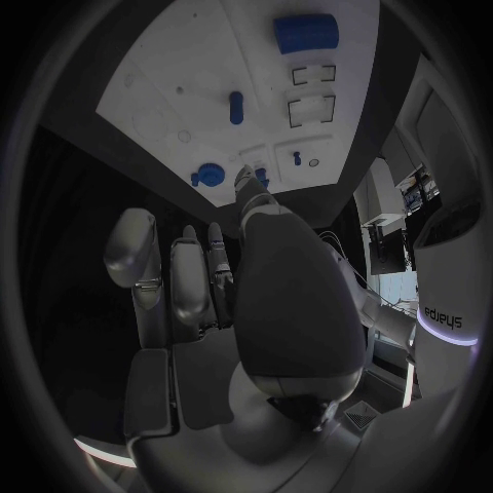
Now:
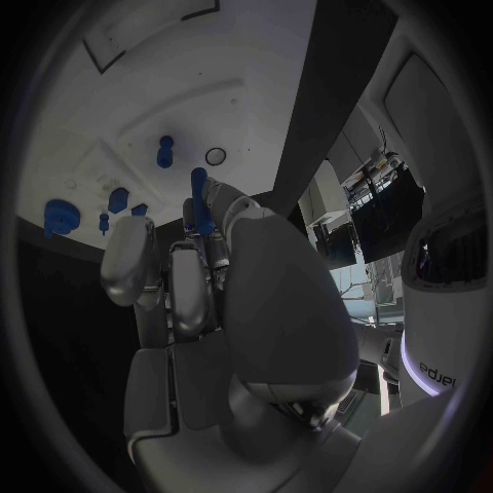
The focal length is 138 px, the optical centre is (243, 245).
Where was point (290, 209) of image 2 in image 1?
[347, 198]
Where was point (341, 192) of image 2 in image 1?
[397, 195]
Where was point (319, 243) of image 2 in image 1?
[372, 245]
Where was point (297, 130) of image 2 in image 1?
[352, 152]
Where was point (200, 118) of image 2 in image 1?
[312, 146]
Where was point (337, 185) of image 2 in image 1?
[392, 186]
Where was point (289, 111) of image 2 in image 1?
[349, 144]
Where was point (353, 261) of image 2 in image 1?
[403, 268]
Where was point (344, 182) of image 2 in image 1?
[399, 184]
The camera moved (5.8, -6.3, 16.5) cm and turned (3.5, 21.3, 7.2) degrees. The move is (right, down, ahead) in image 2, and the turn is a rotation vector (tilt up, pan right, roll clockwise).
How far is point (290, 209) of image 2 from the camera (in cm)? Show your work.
In image 1: (347, 198)
Lens distortion: too large to triangulate
Estimated depth ~ 35.0 cm
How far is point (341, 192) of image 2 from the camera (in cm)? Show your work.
In image 1: (397, 195)
Lens distortion: too large to triangulate
Estimated depth ~ 130.7 cm
